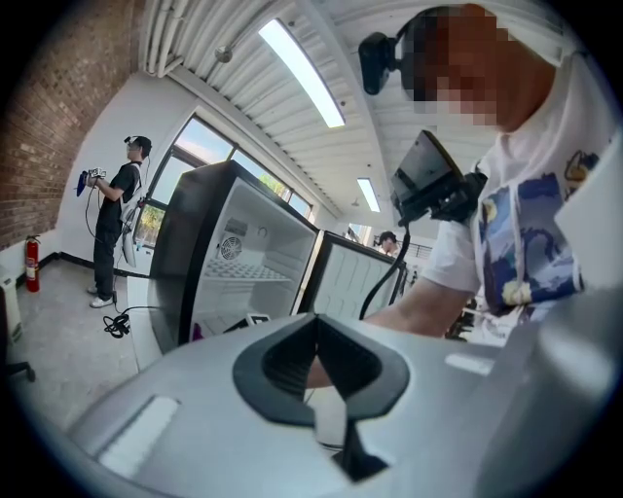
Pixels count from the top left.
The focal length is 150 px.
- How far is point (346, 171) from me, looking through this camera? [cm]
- 255.3 centimeters.
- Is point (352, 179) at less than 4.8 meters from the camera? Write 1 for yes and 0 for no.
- 1
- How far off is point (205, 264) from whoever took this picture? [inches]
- 8.1 inches.
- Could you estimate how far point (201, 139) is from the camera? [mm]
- 1640 millimeters.
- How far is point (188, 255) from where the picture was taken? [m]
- 0.191 meters.
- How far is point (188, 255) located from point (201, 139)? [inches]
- 104.7 inches.
